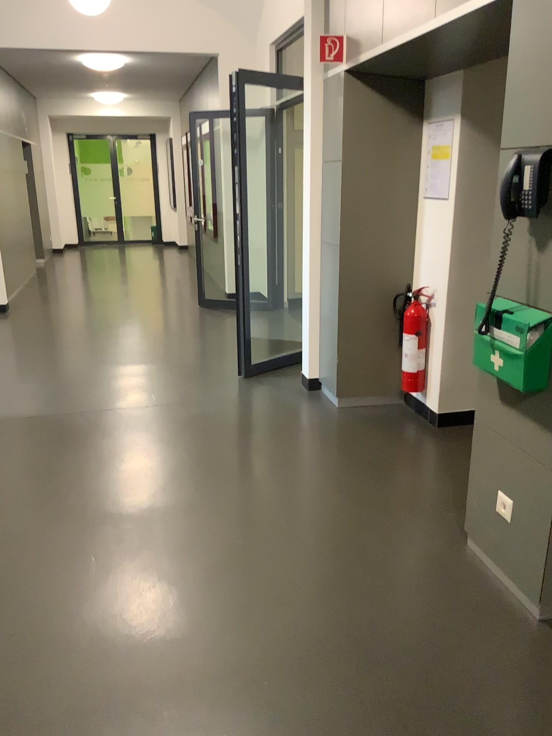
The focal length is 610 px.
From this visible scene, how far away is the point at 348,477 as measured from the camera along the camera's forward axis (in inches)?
126

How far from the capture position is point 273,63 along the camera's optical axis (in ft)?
15.2

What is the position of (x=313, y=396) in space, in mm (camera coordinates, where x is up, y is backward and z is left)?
(-263, -4367, -275)

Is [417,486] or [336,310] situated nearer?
[417,486]

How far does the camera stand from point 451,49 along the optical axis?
9.62 feet

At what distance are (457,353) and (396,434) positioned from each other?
0.61m

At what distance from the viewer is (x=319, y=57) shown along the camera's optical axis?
11.8ft

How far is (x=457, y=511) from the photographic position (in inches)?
112

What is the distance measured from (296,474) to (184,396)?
138 cm

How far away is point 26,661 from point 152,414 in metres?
2.11

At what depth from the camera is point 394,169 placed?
12.3ft

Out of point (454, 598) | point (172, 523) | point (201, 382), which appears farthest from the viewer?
point (201, 382)

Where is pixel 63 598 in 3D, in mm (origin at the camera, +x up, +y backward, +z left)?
(-887, -2281, 788)

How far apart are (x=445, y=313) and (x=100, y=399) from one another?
2.38 m

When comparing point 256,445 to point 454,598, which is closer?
point 454,598

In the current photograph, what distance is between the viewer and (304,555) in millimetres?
2533

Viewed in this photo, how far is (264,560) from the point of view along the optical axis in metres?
2.49

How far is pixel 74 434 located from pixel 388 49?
273 centimetres

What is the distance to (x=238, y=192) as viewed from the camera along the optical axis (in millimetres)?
4457

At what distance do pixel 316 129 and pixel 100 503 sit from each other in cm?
264

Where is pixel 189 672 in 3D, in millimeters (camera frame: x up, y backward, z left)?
(-988, -1934, 269)

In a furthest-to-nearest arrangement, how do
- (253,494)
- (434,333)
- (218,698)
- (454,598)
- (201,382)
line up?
(201,382)
(434,333)
(253,494)
(454,598)
(218,698)

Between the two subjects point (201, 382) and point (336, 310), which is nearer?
point (336, 310)
